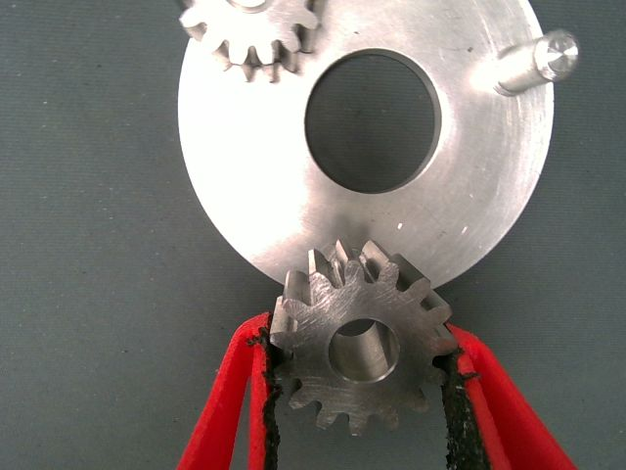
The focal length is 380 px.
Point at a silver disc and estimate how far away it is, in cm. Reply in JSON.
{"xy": [264, 191], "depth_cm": 13.8}
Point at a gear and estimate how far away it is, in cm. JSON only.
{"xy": [366, 366], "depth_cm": 8.9}
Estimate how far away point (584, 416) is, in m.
0.184
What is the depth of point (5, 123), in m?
0.130
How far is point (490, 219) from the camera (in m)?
0.149
